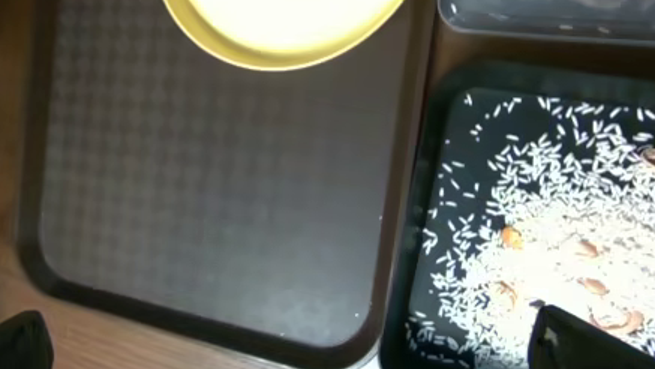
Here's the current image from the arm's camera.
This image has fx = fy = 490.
Tell me the distance between the camera and the spot at pixel (598, 123). In centimeters, please. Round it. 28cm
Which object has the greater depth, the spot at pixel (358, 26) or the spot at pixel (87, 9)? the spot at pixel (87, 9)
Let me know the depth of the spot at pixel (633, 234). In centimeters, please. Round it. 27cm
If you measured straight from the spot at pixel (598, 123) to the spot at pixel (311, 140) with a ruler, what would you get? In centimeters, please. Round it. 16cm
Is the spot at pixel (311, 140) at a shallower depth than the spot at pixel (24, 258)? Write 1 for yes and 0 for no. 1
I'd like to know the distance between the spot at pixel (547, 123) and the spot at pixel (358, 26). In centimeters, please. Round it. 12cm
So how far away from us is the spot at pixel (547, 123) in this picture? In centimeters, please. Round it. 28cm
